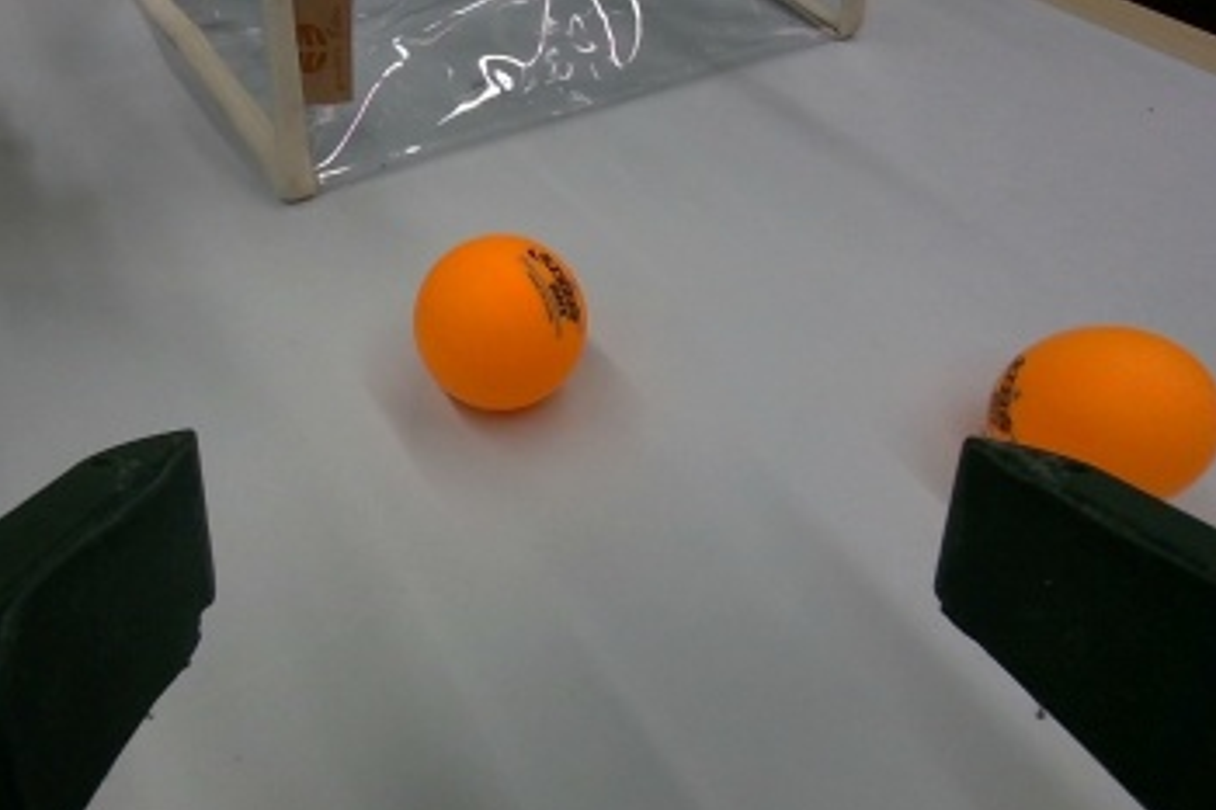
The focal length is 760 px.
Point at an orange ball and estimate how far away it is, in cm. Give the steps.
Location: (502, 307)
Edge pixels: (415, 323), (585, 323)
Span in the image = 585 − 415 = 170 px
Physical span ≈ 3.8 cm
Distance from the camera = focal length × physical span ÷ span in the image = 760 × 3.8 ÷ 170 = 17.0 cm
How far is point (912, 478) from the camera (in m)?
0.175
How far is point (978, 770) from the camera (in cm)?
13.5
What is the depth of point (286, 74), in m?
0.217
